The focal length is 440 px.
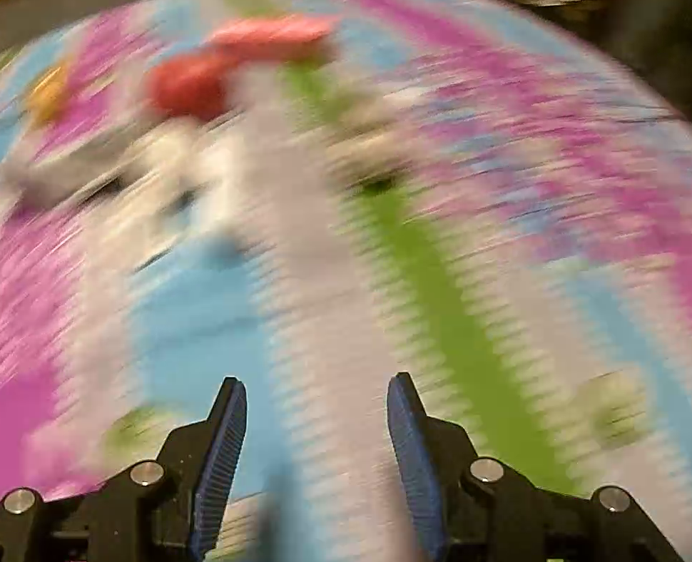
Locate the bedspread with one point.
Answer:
[458, 270]

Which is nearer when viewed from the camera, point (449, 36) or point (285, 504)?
point (285, 504)

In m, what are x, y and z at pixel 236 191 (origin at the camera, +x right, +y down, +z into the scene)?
(-0.065, -0.053, 0.251)

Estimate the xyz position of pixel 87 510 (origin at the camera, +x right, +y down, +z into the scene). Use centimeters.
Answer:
(-4.9, 4.4, 6.5)

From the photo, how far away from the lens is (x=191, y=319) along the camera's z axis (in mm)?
212

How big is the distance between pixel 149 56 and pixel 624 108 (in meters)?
0.56

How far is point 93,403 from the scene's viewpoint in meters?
0.18

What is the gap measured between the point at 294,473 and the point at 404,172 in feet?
0.67

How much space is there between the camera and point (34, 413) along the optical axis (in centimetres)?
17.0

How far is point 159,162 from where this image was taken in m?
0.24

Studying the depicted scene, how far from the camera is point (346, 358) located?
0.20m

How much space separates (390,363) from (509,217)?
0.13 metres

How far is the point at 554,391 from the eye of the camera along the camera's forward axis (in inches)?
7.30

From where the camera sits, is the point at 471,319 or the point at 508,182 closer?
the point at 471,319

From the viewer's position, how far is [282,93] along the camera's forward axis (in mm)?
374

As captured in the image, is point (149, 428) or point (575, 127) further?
point (575, 127)

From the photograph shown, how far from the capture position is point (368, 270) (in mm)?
234

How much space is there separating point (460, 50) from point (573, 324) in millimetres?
365
